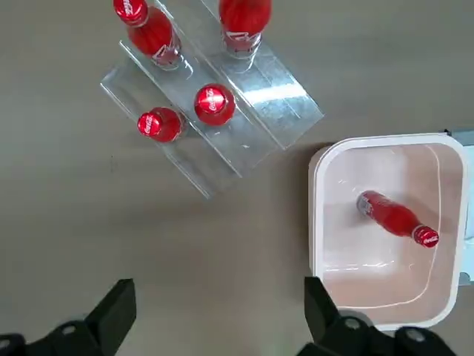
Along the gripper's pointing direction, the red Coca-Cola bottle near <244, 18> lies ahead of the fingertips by 13.0 cm.
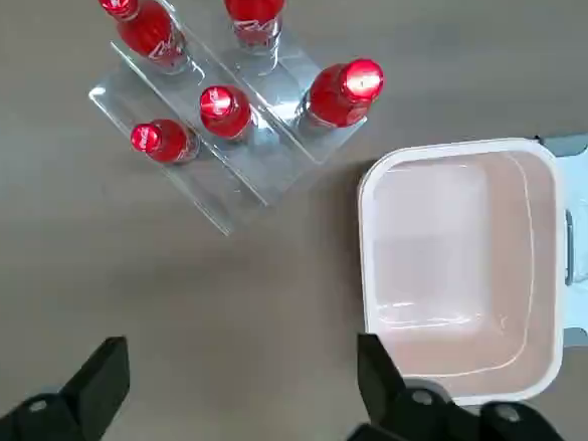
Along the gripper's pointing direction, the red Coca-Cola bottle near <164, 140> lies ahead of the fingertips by 24.8 cm.
